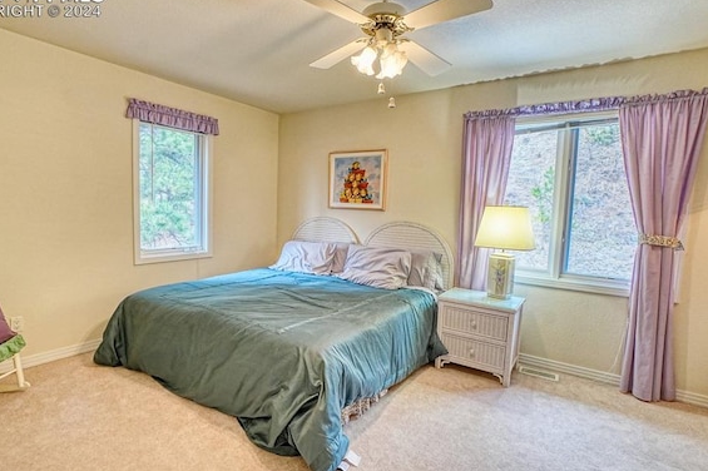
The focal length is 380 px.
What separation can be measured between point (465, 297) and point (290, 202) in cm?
251

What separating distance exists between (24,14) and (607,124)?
399 centimetres

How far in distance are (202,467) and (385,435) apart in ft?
3.12

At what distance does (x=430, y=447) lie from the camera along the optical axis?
2.00m

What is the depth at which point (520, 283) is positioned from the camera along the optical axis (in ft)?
10.5

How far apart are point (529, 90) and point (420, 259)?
5.41 ft

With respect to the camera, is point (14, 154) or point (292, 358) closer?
point (292, 358)

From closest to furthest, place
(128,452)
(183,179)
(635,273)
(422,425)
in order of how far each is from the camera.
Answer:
1. (128,452)
2. (422,425)
3. (635,273)
4. (183,179)

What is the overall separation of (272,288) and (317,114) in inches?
87.7

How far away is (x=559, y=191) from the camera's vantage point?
3.04m

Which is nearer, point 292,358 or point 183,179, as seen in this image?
point 292,358

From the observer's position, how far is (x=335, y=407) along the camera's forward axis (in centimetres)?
183

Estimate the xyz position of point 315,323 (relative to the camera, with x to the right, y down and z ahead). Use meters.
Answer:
(-0.23, 0.53, 2.24)

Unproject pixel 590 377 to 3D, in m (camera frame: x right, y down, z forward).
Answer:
(1.81, 1.09, 2.91)

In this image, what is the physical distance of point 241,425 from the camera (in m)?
2.10

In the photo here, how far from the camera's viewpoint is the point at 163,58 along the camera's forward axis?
2.89 meters

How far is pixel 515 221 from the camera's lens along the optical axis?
9.23 ft

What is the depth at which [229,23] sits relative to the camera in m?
2.30

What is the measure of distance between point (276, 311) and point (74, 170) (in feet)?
6.53

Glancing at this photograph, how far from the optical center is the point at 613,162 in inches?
113

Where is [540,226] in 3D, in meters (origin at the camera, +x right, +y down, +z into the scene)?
(1.55, -0.08, 3.16)

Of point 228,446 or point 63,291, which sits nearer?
point 228,446

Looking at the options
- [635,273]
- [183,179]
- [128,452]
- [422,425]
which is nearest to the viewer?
[128,452]
